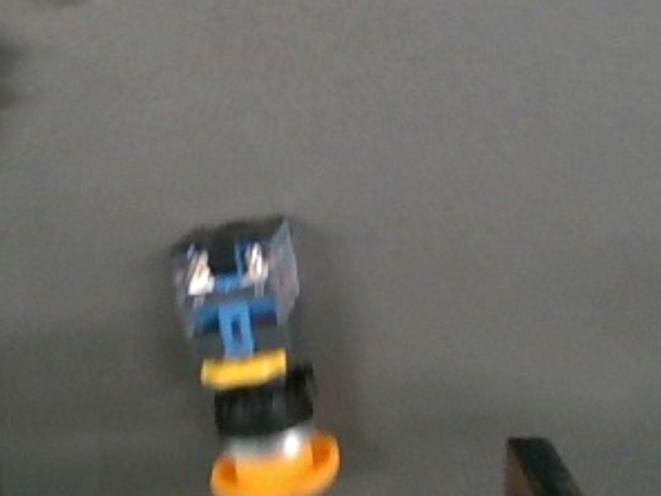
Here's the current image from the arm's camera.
sensor-to-surface at (x=280, y=383) distance: 257 mm
distance from camera to the surface at (x=445, y=240): 274 mm
the surface at (x=59, y=83) → the surface at (x=34, y=264) length: 60 mm
the surface at (x=628, y=27) observed depth: 257 mm
range the surface at (x=445, y=240) to the surface at (x=628, y=27): 84 mm
the surface at (x=34, y=264) distance from viewpoint: 279 mm
estimated depth of the surface at (x=59, y=83): 265 mm
depth reading for the surface at (x=260, y=166): 270 mm
